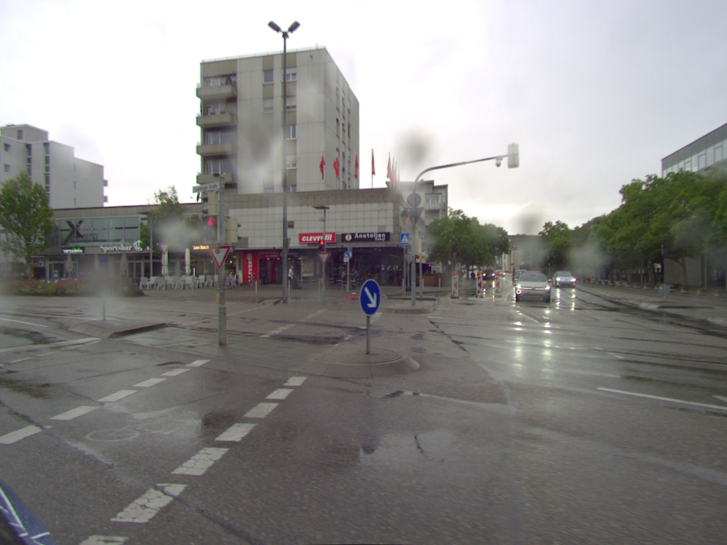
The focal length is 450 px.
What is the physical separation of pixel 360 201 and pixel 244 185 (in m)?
16.9

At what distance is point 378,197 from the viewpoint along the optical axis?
1433 inches

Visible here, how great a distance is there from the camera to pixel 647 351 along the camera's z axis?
29.8ft

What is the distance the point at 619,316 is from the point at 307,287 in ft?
75.0

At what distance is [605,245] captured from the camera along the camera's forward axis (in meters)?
53.6

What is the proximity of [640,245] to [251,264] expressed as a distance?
38271 millimetres

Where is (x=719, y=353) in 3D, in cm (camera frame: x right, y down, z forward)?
(685, 152, 874)

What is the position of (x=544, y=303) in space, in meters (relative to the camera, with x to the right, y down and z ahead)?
(9.23, 1.53, 23.16)

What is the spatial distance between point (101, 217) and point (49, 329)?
124 feet

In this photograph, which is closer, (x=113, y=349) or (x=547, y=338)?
(x=113, y=349)

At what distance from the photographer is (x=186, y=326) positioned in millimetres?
13580

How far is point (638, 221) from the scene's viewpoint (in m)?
48.1

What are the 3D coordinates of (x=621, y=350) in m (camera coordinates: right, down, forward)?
(5.19, 1.52, 9.14)

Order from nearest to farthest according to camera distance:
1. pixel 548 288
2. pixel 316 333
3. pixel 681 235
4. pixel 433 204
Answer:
pixel 316 333, pixel 548 288, pixel 681 235, pixel 433 204

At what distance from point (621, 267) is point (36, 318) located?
280 ft

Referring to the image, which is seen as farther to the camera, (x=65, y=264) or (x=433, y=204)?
(x=433, y=204)

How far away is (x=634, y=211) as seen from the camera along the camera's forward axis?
161 feet

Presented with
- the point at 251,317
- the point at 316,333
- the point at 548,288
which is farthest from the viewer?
the point at 548,288

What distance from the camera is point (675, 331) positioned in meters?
12.1

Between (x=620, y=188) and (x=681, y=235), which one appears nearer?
(x=681, y=235)

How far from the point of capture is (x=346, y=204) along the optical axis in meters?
37.0

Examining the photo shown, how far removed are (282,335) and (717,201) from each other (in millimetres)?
40606

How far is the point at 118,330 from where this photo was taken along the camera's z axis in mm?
11497
